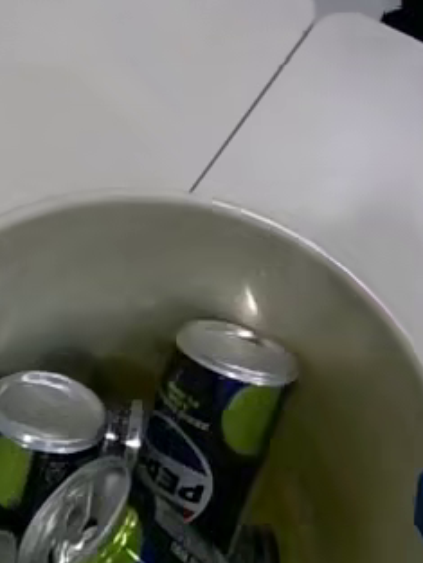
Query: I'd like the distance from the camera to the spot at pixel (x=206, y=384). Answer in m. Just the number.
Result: 0.274
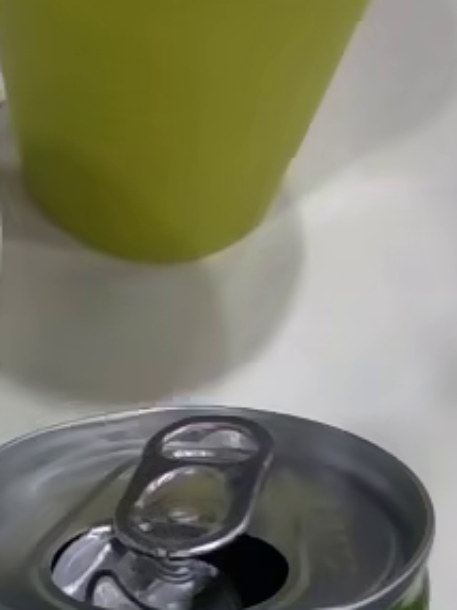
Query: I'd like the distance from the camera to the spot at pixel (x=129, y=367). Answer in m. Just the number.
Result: 0.455
